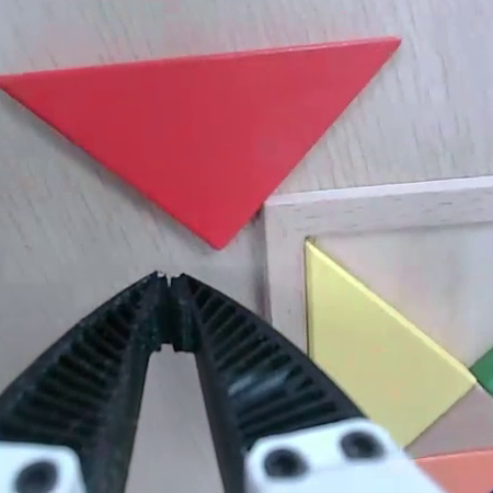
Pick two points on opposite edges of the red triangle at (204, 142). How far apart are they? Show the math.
Real size ≈ 4.8 cm
Opposite edges: (196, 56), (215, 248)
Size in pixels = √((215 - 196)² + (248 - 56)²) = 193 px
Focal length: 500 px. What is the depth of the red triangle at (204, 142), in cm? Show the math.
Distance = focal length × real size / size in pixels = 500 × 4.8 / 193 = 12.4 cm
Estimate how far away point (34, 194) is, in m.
0.132
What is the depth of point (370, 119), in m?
0.129
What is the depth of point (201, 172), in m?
0.126
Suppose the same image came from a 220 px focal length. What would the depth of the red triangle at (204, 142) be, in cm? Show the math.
Distance = focal length × real size / size in pixels = 220 × 4.8 / 193 = 5.5 cm
